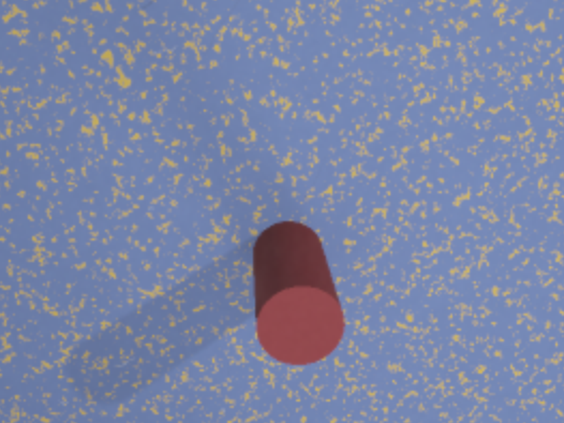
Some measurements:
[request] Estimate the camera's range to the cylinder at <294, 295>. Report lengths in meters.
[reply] That's 0.270 meters.
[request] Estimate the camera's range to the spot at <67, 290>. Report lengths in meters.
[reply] That's 0.347 meters.
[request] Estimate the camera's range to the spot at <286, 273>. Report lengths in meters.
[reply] That's 0.283 meters.
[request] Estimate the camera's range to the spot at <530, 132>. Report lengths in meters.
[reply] That's 0.334 meters.
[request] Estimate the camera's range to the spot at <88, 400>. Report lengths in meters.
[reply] That's 0.368 meters.
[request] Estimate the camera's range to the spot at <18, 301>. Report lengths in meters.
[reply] That's 0.347 meters.
